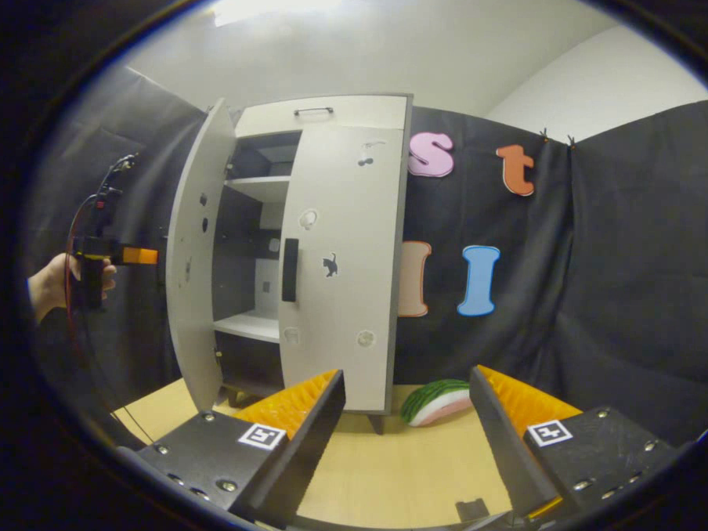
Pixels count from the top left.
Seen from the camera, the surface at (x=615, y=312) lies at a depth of 519mm.
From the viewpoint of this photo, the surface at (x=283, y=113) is 597mm away.
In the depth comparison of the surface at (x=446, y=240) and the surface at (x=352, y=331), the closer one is the surface at (x=352, y=331).
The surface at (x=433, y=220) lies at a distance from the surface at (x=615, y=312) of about 841mm.
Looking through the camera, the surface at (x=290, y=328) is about 571mm away.
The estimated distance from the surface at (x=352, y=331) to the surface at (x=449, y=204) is 658mm.
